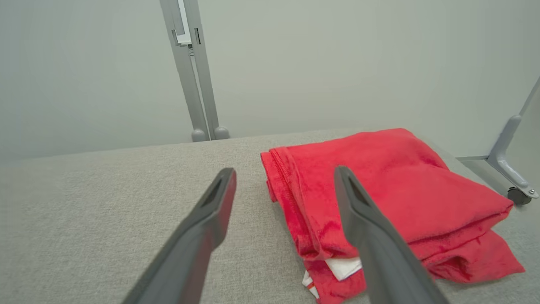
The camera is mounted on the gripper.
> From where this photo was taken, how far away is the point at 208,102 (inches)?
26.8 in
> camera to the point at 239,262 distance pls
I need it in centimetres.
23.3 cm
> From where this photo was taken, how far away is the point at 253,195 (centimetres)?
30.6 cm
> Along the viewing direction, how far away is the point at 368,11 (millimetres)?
585 mm
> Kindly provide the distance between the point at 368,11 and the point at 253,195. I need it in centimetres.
54.7 cm
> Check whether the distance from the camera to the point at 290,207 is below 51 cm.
yes
